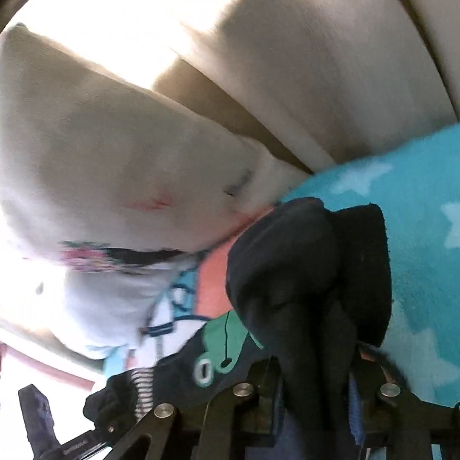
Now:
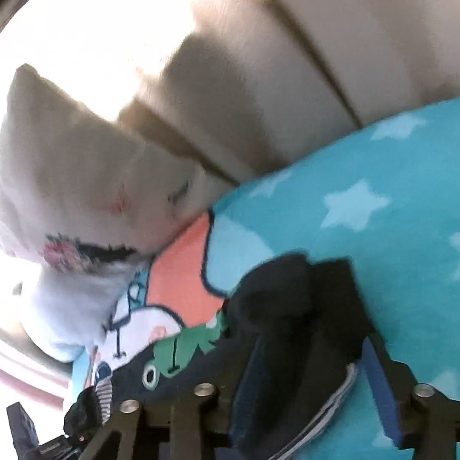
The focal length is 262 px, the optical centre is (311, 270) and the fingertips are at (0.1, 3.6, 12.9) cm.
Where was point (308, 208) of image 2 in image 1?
[422, 218]
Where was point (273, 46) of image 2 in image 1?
[369, 2]
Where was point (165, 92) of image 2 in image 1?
[222, 52]
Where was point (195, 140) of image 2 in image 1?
[261, 116]
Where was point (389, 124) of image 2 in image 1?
out of view
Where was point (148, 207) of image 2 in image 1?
[197, 201]
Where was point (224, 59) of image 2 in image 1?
[302, 13]
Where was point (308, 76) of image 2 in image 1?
[411, 43]
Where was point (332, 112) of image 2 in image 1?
[433, 95]
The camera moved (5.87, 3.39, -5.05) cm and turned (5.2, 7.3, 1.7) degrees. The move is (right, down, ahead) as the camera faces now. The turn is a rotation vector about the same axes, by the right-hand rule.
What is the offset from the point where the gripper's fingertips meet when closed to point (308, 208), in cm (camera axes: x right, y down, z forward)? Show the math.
In image 1: (422, 218)
Lens distortion: too large to triangulate
Depth ≈ 23.6 cm
Right of the camera = (x - centre x) * depth / focal length = (308 - 311) * 23.6 / 262 = -0.3 cm
Down from the camera = (y - centre y) * depth / focal length = (208 - 270) * 23.6 / 262 = -5.6 cm
From the fingertips = (right, down, depth) - fingertips = (-0.3, -5.6, 23.6) - (0.1, 3.6, 12.9) = (-0.4, -9.2, 10.7) cm
Would closing now pinch that exact spot? no
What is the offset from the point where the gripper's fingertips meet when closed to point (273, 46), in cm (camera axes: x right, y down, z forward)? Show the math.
In image 1: (369, 2)
Lens distortion: too large to triangulate
Depth ≈ 17.8 cm
Right of the camera ≈ -3.5 cm
Down from the camera ≈ -21.2 cm
From the fingertips = (right, down, depth) - fingertips = (-3.5, -21.2, 17.8) - (0.1, 3.6, 12.9) = (-3.6, -24.8, 4.9) cm
Would closing now pinch that exact spot? no
